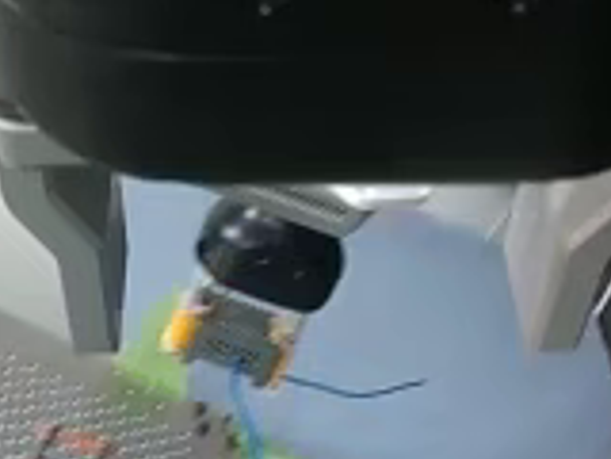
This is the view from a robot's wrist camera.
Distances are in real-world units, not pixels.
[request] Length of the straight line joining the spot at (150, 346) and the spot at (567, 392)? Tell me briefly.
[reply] Just about 0.58 m.
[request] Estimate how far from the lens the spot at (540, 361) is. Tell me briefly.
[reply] About 1.39 m.
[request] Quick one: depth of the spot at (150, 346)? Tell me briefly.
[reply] I'd estimate 1.01 m.
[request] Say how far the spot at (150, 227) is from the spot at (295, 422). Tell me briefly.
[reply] About 0.28 m apart.
